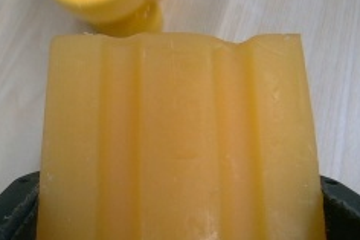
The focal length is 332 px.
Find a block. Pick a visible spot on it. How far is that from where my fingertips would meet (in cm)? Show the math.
Where the fingertips would meet: pixel (171, 191), depth ≈ 11.4 cm
Block: pixel (174, 201), depth ≈ 7.7 cm
Ahead = object depth - fingertip depth = 7.7 - 11.4 = -3.7 cm
Right of the fingertips ≈ -0.2 cm
Down from the fingertips ≈ 0.0 cm
Straight-line distance = √(ahead² + right² + down²) = √((-3.7)² + (-0.2)² + 0.0²) = 3.7 cm
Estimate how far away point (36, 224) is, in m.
0.078
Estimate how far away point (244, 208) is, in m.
0.076
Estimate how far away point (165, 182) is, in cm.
7.8
